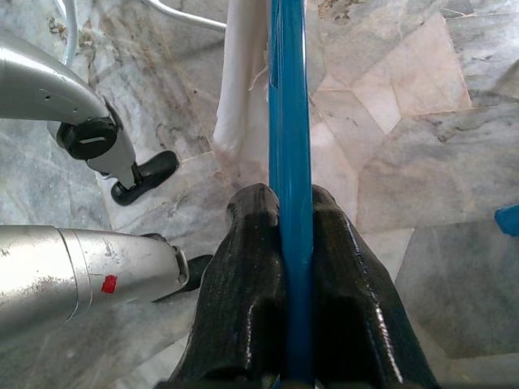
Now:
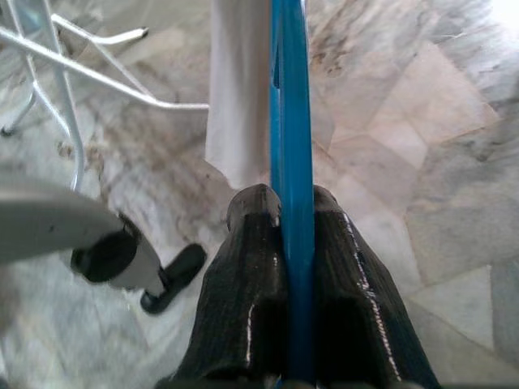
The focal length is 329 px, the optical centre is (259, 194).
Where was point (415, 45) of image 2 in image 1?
[425, 14]
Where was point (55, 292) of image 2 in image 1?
[32, 165]
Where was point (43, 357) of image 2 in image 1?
[16, 218]
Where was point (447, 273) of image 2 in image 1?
[378, 226]
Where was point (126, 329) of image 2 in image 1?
[94, 211]
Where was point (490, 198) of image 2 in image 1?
[435, 175]
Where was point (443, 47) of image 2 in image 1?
[449, 23]
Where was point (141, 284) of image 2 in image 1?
[115, 173]
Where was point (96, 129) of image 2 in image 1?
[92, 14]
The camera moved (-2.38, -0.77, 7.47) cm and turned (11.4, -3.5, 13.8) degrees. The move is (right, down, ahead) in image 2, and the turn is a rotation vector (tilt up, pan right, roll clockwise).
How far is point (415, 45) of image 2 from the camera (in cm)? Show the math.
In image 1: (425, 14)
Lens distortion: small
Without the rotation = (425, 14) rotated by (-11.4, 3.5, -13.8) degrees = (396, 54)
Parallax in x = 396 - 415 = -19 px
Pixels from centre = 396 - 259 = 137 px
Depth = (focal length * move right - pixels from centre * move ahead) / parallax = (329 * (-2.38) - 137 * 7.47) / (-19) = (-783.02 - 1023.39) / (-19) = -1806.41 / (-19) = 95.1 cm
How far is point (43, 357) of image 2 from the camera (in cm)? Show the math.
In image 1: (16, 218)
Lens distortion: small
Without the rotation = (16, 218) rotated by (-11.4, 3.5, -13.8) degrees = (55, 339)
Parallax in y = 339 - 357 = -18 px
Pixels from centre = 339 - 194 = 145 px
Depth = (focal length * move down - pixels from centre * move ahead) / parallax = (329 * (-0.77) - 145 * 7.47) / (-18) = (-253.33 - 1083.15) / (-18) = -1336.48 / (-18) = 74.2 cm
